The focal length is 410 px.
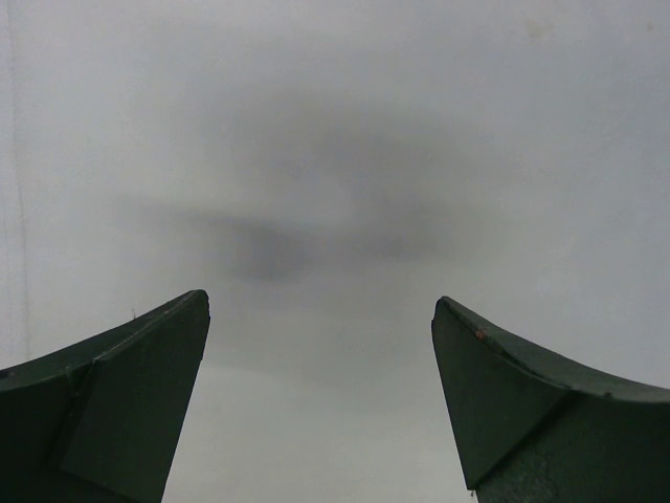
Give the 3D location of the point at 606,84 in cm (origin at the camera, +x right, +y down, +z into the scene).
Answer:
(12.8, -8.1, 19.1)

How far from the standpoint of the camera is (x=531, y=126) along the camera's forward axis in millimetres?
194

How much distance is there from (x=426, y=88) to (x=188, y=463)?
24.2cm

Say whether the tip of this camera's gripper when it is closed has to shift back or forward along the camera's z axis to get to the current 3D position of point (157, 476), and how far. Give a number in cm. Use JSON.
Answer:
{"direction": "back", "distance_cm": 4.1}

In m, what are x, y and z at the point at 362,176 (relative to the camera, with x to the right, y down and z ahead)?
(0.014, -0.038, 0.195)

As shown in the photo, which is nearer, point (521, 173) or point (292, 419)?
point (521, 173)

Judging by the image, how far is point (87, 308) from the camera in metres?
0.204

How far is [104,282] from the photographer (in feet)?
0.656

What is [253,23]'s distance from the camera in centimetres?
17.0

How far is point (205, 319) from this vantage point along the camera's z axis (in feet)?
0.485

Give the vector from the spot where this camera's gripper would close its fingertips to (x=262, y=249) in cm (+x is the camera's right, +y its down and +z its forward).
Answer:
(-3.0, -2.0, 5.3)

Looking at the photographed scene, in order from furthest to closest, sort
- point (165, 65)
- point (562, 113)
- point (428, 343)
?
point (428, 343)
point (562, 113)
point (165, 65)

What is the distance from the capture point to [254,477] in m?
0.249

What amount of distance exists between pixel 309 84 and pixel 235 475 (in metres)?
0.224

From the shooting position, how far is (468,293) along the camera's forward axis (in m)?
0.220

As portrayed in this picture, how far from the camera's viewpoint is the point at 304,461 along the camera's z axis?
0.249 metres

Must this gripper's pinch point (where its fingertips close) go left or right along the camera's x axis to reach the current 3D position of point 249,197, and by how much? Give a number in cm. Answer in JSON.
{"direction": "left", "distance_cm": 3.4}

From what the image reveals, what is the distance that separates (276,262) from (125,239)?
0.238 ft

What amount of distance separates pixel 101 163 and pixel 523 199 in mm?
201

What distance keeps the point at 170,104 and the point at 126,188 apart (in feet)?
0.142

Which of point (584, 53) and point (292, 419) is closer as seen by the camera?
point (584, 53)

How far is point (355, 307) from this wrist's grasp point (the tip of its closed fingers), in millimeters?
70

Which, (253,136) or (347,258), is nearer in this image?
(253,136)

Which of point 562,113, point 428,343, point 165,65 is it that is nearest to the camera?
point 165,65

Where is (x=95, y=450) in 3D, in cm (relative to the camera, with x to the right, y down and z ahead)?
(-4.7, 3.8, 8.0)

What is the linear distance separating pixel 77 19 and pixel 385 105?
131 millimetres

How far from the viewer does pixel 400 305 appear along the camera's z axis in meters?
0.219
